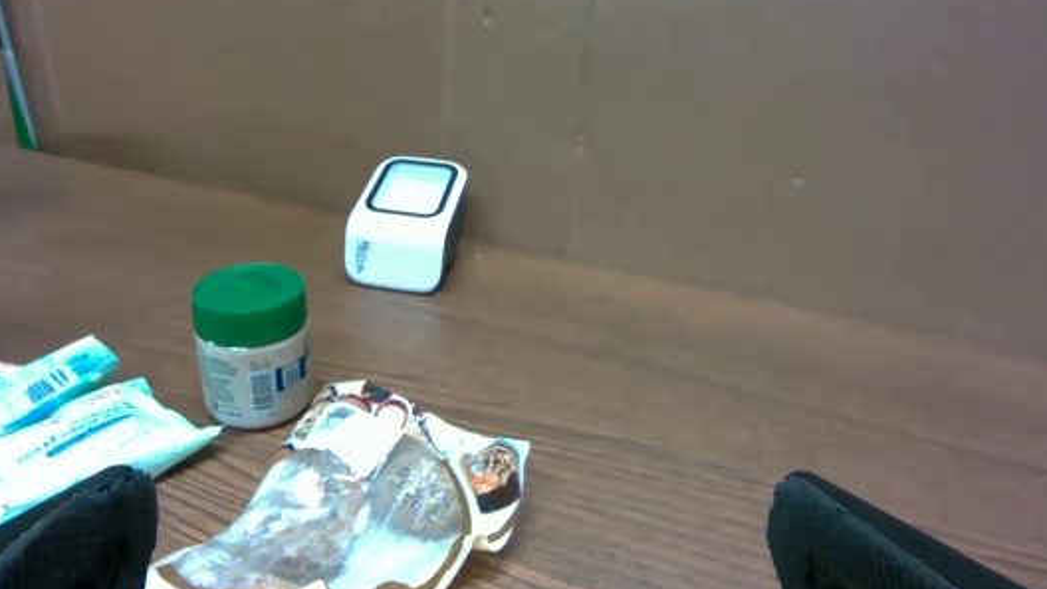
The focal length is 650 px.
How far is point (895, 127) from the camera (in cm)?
49.6
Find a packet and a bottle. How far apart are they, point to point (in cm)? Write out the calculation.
Packet: pixel (112, 427), depth ≈ 34.5 cm
Bottle: pixel (248, 296), depth ≈ 37.2 cm
Difference in the image plane ≈ 9.5 cm
Depth difference = 37.2 - 34.5 = 2.7 cm
Distance = √(difference in the image plane² + depth difference²) = √(9.5² + 2.7²) = 9.9 cm
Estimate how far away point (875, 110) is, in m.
0.497
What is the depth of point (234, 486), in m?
0.349
